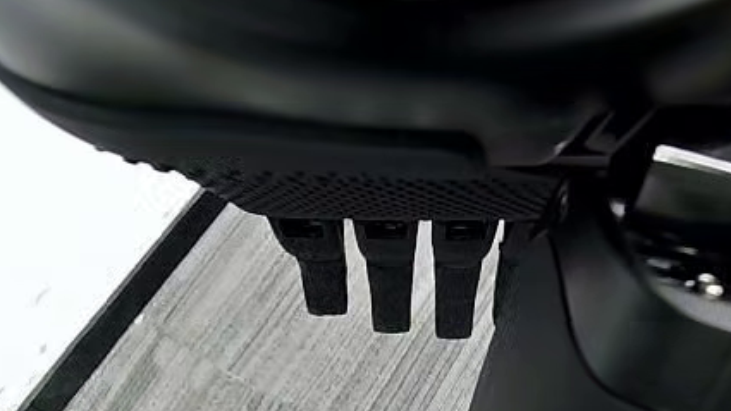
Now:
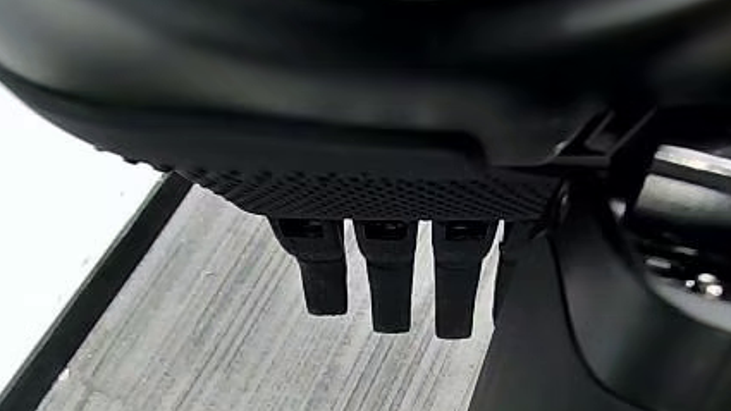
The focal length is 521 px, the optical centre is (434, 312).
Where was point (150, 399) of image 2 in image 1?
[214, 348]
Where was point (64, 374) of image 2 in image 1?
[139, 317]
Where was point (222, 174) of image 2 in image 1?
on the gripper
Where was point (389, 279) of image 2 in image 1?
on the gripper
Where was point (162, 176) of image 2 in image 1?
hidden
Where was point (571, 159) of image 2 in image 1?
on the gripper
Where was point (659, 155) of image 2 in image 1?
on the gripper
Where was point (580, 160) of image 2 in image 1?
on the gripper
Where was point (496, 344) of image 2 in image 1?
on the gripper
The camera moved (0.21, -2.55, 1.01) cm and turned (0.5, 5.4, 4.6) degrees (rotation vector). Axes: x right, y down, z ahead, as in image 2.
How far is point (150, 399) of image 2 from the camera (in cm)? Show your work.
Match in image 1: (214, 348)
Lens distortion: small
Corrected for the turn = (214, 348) rotated by (-0.5, -5.4, -4.6) degrees = (157, 375)
Disparity in y = 375 − 399 = -24 px
Pixels from centre = 375 − 312 = 63 px
Depth = (focal length × move down − pixels from centre × move ahead) / disparity = (521 × (-2.55) − 63 × 1.01) / (-24) = (-1328.55 − 63.63) / (-24) = -1392.18 / (-24) = 58.0 cm
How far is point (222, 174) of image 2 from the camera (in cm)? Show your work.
Match in image 1: it moves with the camera, so can't triangulate
Depth ≈ 7.5 cm
